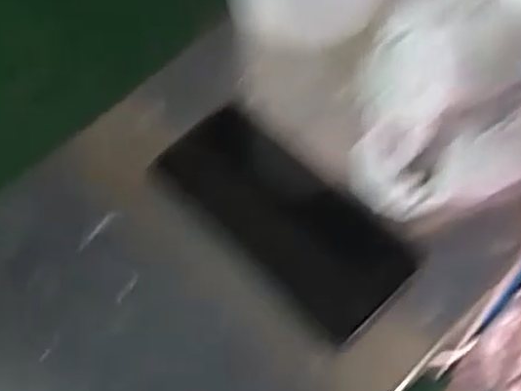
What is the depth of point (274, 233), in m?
0.377
